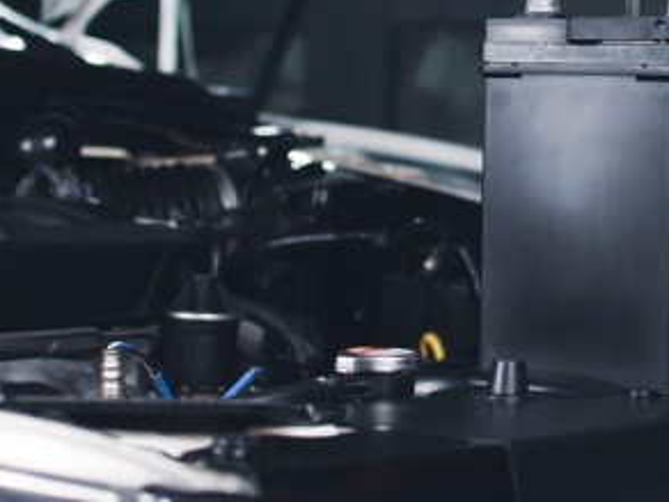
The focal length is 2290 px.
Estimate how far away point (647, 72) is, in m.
1.217
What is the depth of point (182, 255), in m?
1.401
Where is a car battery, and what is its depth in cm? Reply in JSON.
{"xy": [651, 198], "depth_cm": 121.1}
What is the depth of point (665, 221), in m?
1.206
